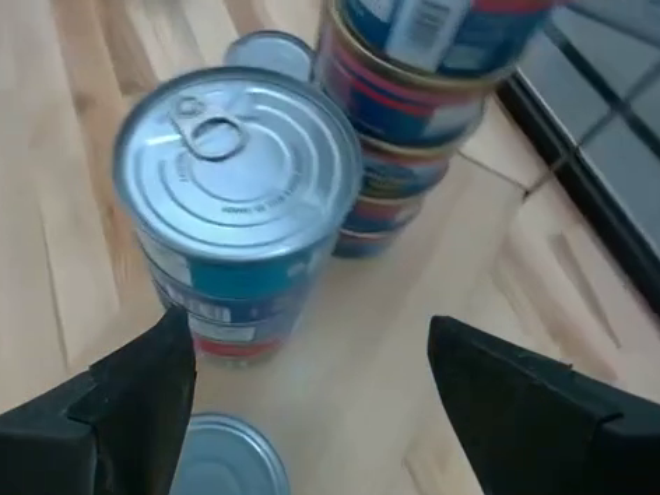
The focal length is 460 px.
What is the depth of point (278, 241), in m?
0.152
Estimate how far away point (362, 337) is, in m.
0.299
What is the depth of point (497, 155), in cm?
43.4
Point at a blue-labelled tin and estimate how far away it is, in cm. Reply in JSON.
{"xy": [238, 158], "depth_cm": 16.2}
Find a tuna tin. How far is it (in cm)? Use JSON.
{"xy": [413, 111], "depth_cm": 18.8}
